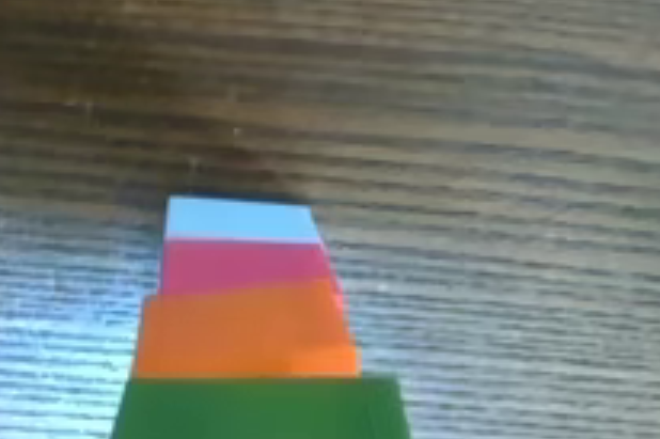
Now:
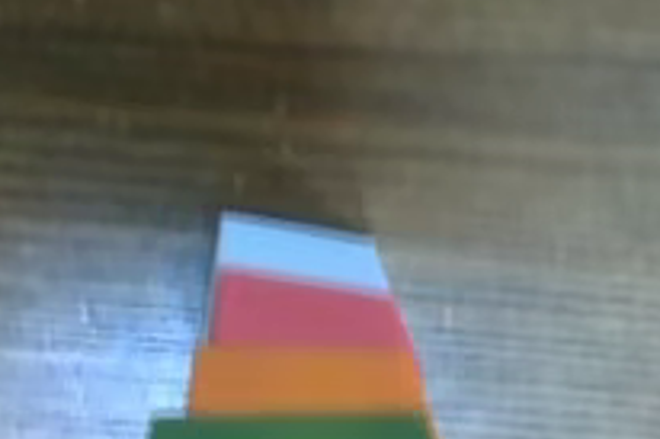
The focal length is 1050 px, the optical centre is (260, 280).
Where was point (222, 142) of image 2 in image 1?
[179, 126]
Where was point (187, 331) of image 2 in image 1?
[144, 300]
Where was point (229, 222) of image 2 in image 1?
[180, 199]
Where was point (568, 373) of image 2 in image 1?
[489, 338]
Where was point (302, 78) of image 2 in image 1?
[251, 69]
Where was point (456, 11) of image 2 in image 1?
[387, 11]
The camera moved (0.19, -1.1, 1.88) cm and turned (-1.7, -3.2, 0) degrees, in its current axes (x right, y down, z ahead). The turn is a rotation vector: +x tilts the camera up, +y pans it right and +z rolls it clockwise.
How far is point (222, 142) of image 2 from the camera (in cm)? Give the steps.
Same point in image 1: (179, 126)
Lens distortion: small
Corrected for the turn = (179, 126) rotated by (1.7, 3.2, 0) degrees = (238, 94)
Disparity in y = 94 − 142 = -48 px
Pixels from centre = 94 − 280 = -186 px
Depth = (focal length × move down − pixels from centre × move ahead) ÷ disparity = (1050 × (-1.1) − (-186) × 1.88) ÷ (-48) = (-1155 − (-349.68)) ÷ (-48) = -805.32 ÷ (-48) = 16.8 cm
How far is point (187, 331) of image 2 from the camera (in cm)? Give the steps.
Same point in image 1: (144, 300)
Lens distortion: small
Corrected for the turn = (144, 300) rotated by (1.7, 3.2, 0) degrees = (203, 269)
Disparity in y = 269 − 331 = -62 px
Pixels from centre = 269 − 280 = -11 px
Depth = (focal length × move down − pixels from centre × move ahead) ÷ disparity = (1050 × (-1.1) − (-11) × 1.88) ÷ (-62) = (-1155 − (-20.68)) ÷ (-62) = -1134.32 ÷ (-62) = 18.3 cm
